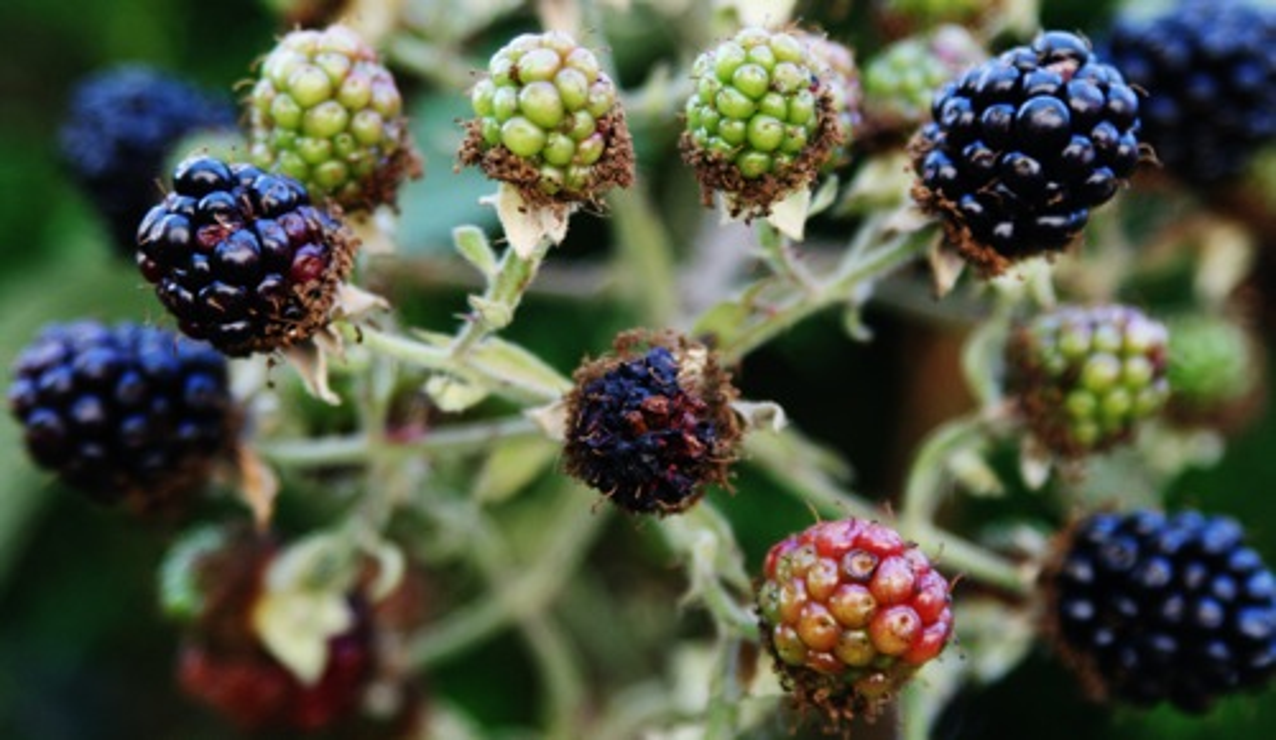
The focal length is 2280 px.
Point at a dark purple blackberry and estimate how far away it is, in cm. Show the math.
Location: (1027, 149)
Opposite edges: (948, 236), (1106, 65)
Apparent span = √((1106 - 948)² + (236 - 65)²) = 233 px
Actual span ≈ 1.7 cm
Depth = focal length · actual span / apparent span = 2280 · 1.7 / 233 = 16.6 cm
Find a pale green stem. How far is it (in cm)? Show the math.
Location: (422, 445)
Opposite edges: (264, 455), (539, 429)
Apparent span = √((539 - 264)² + (455 - 429)²) = 276 px
Actual span ≈ 2.2 cm
Depth = focal length · actual span / apparent span = 2280 · 2.2 / 276 = 18.2 cm
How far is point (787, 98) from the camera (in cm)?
16.3
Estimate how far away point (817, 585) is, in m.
0.155
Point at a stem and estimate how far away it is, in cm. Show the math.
Location: (828, 292)
Opposite edges: (723, 355), (932, 228)
Apparent span = √((932 - 723)² + (355 - 228)²) = 245 px
Actual span ≈ 1.9 cm
Depth = focal length · actual span / apparent span = 2280 · 1.9 / 245 = 17.7 cm
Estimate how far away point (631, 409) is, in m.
0.159
